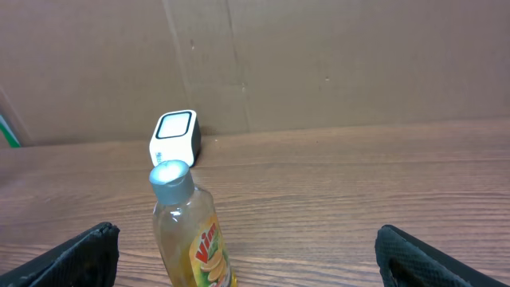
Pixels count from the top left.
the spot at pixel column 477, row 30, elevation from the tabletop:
176 mm.
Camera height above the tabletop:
258 mm.
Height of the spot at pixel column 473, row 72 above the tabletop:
98 mm.
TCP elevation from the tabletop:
186 mm.
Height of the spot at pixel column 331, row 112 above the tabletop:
36 mm.
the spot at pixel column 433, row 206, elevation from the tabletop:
0 mm.
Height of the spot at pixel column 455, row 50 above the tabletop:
145 mm.
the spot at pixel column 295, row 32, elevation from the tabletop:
219 mm.
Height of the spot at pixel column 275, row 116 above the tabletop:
36 mm.
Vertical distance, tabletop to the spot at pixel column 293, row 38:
208 mm.
